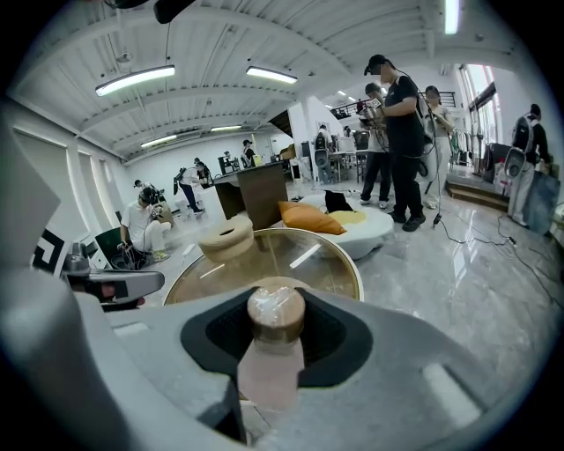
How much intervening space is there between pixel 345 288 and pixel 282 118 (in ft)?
19.701

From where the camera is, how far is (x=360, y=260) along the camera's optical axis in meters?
0.855

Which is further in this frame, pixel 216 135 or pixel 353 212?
pixel 216 135

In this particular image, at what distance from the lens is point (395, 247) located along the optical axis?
0.854 meters

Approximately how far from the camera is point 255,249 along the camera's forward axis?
2.076 ft

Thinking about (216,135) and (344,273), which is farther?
(216,135)

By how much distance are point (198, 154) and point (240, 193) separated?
4436 millimetres

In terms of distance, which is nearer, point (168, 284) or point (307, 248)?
point (307, 248)

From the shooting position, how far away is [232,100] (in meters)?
2.866

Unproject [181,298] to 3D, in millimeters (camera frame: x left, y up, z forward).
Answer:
(349, -275, 372)

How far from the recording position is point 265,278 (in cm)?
65.9

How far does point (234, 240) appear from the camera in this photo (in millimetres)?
461

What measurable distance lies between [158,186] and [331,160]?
19.744 ft

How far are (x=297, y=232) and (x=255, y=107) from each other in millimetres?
5007

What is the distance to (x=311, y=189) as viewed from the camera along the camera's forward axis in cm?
301.8

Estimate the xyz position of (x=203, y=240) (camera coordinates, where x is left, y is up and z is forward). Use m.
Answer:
(0.268, -0.069, 0.431)

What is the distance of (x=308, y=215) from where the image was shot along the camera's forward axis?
0.794 m

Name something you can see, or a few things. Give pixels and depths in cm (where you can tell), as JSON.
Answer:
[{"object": "container", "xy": [275, 321]}, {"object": "table", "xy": [344, 264], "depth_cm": 35.7}]
